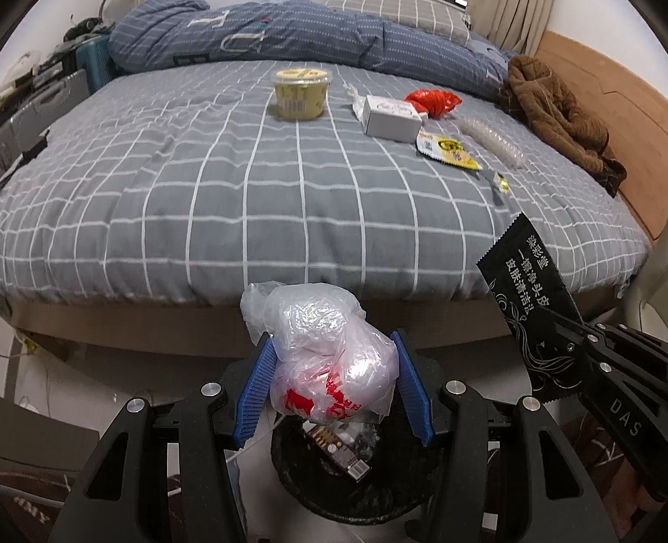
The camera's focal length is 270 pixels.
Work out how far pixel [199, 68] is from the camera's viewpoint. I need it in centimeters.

60.3 centimeters

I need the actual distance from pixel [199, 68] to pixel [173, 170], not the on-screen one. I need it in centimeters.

74.1 centimeters

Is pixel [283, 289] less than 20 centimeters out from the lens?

yes

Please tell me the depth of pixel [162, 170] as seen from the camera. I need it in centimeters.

21.6 centimeters

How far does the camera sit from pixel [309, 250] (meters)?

0.210 meters

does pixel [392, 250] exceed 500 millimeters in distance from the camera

no

